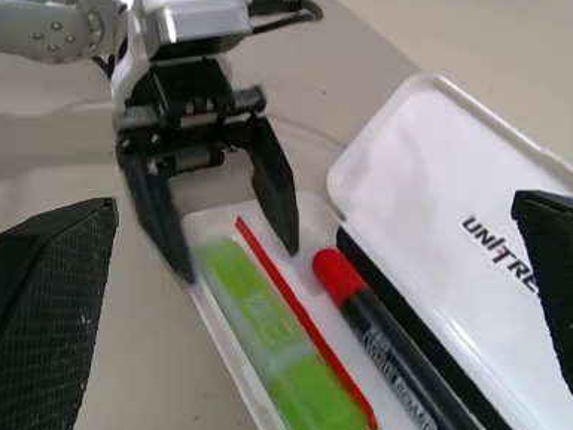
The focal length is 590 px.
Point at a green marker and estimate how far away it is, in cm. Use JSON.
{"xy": [323, 417], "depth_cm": 23.0}
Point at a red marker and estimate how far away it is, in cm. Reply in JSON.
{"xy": [418, 387], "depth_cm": 24.7}
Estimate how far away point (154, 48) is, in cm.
25.2
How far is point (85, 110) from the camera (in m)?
0.404
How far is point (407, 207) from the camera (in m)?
0.308
